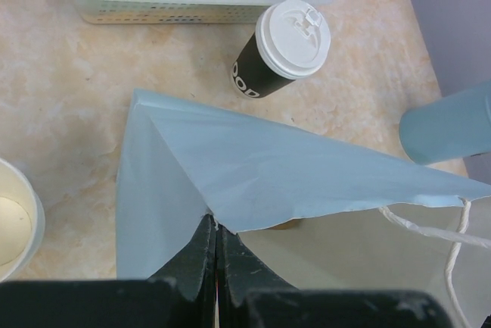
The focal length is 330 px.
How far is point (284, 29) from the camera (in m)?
0.354
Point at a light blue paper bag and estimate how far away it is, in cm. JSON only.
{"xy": [215, 160], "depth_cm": 18.0}
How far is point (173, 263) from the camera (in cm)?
9.1
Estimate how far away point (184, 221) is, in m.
0.165
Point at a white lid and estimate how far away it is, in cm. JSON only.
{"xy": [293, 30], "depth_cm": 35.8}
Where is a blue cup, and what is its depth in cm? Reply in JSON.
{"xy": [460, 126], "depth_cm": 49.1}
